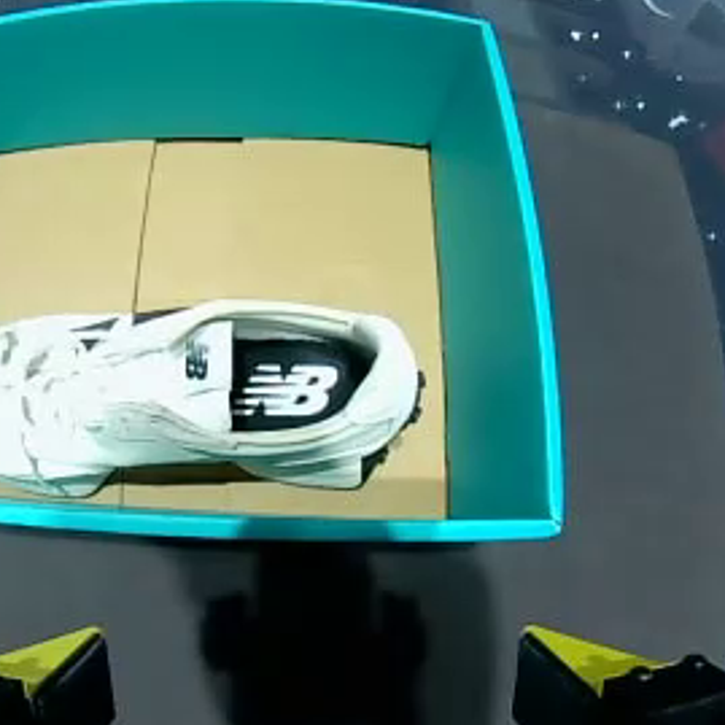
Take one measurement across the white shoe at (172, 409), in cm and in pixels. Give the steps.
True span: about 7.4 cm
Endpoints: (171, 311), (173, 465)
Span in pixels = sqrt((173 - 171)^2 + (465 - 311)^2) = 154 px
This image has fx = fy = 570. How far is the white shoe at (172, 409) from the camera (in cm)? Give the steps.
Depth = focal length * true span / span in pixels = 570 * 7.4 / 154 = 27.4 cm
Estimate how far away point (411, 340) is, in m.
0.378
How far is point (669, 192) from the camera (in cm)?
43.9
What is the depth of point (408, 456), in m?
0.369
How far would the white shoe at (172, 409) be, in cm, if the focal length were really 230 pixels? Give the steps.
Depth = focal length * true span / span in pixels = 230 * 7.4 / 154 = 11.1 cm
